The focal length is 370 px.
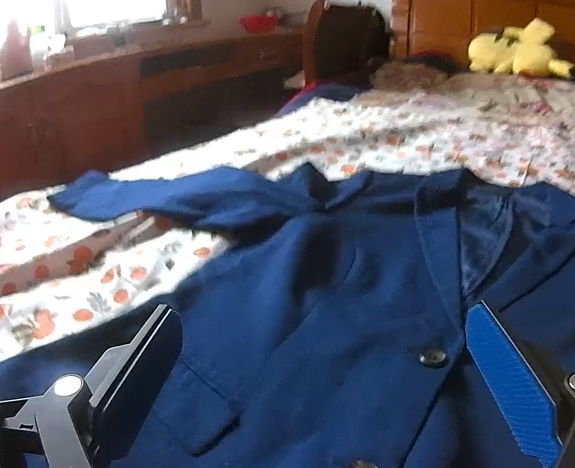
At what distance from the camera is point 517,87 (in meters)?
1.141

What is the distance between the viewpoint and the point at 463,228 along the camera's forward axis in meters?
0.412

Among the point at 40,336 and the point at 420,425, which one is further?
the point at 40,336

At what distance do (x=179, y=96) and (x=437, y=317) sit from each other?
1.351m

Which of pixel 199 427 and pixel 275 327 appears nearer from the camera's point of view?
pixel 199 427

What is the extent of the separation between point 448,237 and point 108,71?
3.800 feet

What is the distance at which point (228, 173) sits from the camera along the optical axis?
0.530 meters

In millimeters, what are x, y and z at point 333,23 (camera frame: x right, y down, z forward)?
(156, -761, 1194)

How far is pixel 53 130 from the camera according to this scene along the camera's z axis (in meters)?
0.961

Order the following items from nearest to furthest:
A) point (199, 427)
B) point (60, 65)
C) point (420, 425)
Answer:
point (420, 425) → point (199, 427) → point (60, 65)

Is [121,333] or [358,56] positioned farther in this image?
[358,56]

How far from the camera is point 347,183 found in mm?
511

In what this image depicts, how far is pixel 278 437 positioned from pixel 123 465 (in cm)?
10.4

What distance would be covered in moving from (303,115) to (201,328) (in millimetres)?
856

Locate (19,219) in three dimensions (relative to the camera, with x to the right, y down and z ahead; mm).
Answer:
(-444, -13, 497)

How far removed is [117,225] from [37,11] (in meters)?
1.463

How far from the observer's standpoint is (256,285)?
1.142 feet

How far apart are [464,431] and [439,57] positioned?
1672 mm

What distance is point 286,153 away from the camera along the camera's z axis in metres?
0.634

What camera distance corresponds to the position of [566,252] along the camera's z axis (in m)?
0.329

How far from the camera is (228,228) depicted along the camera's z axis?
0.442 meters

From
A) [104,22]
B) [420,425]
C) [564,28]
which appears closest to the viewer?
[420,425]

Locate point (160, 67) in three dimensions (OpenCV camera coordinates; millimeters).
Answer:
(-490, -605, 1234)
